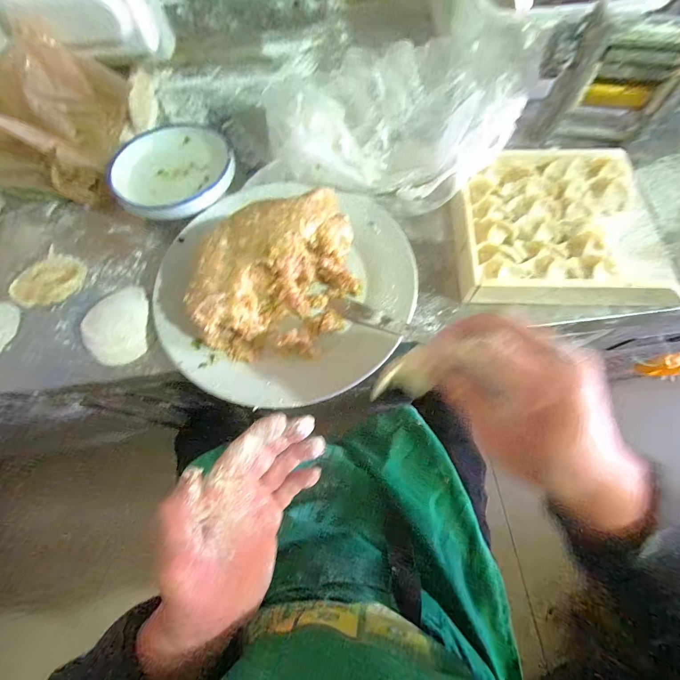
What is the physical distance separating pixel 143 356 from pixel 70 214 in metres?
0.26

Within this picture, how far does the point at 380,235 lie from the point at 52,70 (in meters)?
0.44

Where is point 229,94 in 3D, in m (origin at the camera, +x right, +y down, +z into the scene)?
(-0.183, -0.409, 0.534)

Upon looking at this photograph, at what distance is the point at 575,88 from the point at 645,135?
13.3 cm

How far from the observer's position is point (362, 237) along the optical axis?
0.40 m

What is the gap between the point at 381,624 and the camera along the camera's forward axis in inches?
9.60

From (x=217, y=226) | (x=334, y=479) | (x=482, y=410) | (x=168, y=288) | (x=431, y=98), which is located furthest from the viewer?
(x=334, y=479)

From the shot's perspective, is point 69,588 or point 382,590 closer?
point 382,590

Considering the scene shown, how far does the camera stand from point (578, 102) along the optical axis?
0.41 meters

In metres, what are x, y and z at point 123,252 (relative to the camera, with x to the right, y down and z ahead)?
(-0.284, -0.114, 0.421)

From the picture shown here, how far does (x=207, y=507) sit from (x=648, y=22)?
2.212 ft

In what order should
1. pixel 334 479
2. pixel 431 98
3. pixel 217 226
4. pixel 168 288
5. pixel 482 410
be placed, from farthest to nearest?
pixel 334 479, pixel 431 98, pixel 168 288, pixel 217 226, pixel 482 410

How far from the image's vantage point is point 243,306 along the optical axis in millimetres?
329

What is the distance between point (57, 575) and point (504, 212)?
114.1cm

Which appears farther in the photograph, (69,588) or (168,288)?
(69,588)

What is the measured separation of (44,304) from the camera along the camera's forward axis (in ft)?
1.26

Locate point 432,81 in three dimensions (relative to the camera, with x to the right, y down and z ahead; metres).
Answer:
(0.122, -0.341, 0.423)

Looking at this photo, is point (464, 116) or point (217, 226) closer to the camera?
point (217, 226)

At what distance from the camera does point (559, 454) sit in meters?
0.18

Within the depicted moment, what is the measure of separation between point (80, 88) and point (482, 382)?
1.962 feet

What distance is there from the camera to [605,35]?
0.36 metres

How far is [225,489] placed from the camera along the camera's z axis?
9.70 inches

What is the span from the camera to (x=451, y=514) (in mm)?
441
